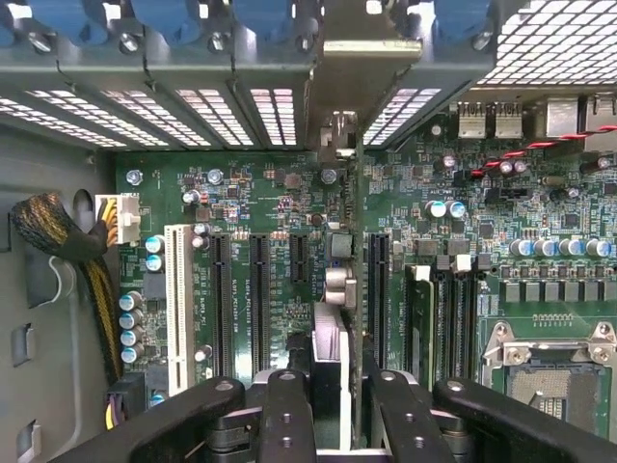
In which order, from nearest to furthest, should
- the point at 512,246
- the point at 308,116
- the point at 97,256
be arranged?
the point at 308,116, the point at 97,256, the point at 512,246

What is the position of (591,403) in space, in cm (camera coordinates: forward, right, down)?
(20.3, 15.4, 9.1)

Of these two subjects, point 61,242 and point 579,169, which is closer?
point 61,242

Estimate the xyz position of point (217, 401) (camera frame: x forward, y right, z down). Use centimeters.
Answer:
(9.5, -2.3, 4.2)

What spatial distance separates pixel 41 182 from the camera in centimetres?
15.0

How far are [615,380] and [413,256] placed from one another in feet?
0.43

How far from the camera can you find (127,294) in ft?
0.63

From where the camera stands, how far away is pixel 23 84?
0.10 metres

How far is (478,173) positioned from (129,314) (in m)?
0.19

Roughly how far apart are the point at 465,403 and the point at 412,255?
0.361ft

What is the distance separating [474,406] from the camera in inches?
3.69

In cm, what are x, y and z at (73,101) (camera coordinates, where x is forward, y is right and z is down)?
(11.1, -6.9, -4.0)

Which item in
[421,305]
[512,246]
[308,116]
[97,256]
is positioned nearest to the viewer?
[308,116]

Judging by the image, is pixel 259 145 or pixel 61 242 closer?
pixel 61 242

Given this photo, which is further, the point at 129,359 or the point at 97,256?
the point at 129,359

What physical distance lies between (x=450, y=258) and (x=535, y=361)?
76 millimetres

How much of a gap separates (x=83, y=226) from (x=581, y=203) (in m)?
0.25

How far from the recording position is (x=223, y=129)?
0.15m

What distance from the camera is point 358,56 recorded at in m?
0.08

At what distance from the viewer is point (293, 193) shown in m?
0.20

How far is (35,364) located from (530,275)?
0.23 metres

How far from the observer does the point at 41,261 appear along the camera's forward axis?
0.15m

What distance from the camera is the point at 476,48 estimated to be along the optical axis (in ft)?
0.29
